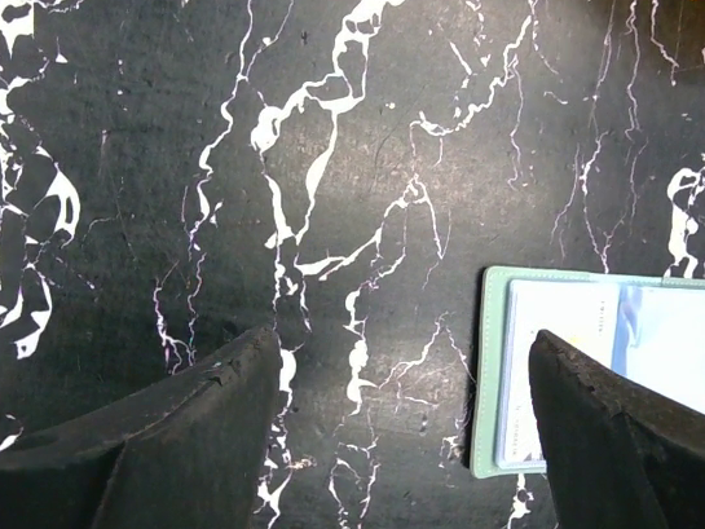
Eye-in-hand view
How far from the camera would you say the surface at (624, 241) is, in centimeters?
The depth of the surface at (624, 241) is 28.0 cm.

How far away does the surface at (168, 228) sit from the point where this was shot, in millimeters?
The surface at (168, 228) sits 250 mm from the camera.

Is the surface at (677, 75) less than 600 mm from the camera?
Yes.

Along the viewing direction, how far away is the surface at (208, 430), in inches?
In camera coordinates, the surface at (208, 430) has a depth of 4.0 in.

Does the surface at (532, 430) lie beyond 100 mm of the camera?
Yes.

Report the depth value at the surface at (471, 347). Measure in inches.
Measured from the camera, the surface at (471, 347) is 10.7 in away.

